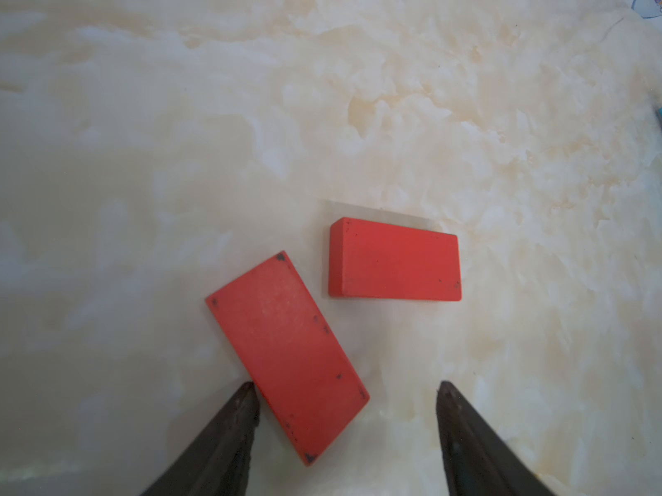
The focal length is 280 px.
Which object lies further away from the lens, the spot at (138, 151) or the spot at (647, 119)? Answer: The spot at (647, 119).
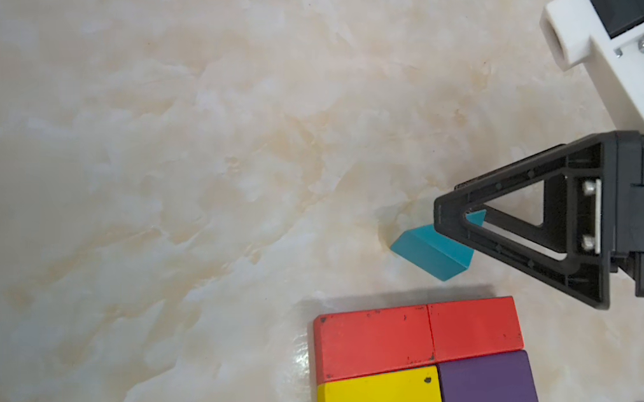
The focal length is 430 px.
Which object lies further away from the lens, the spot at (179, 225) or the spot at (580, 37)? Answer: The spot at (179, 225).
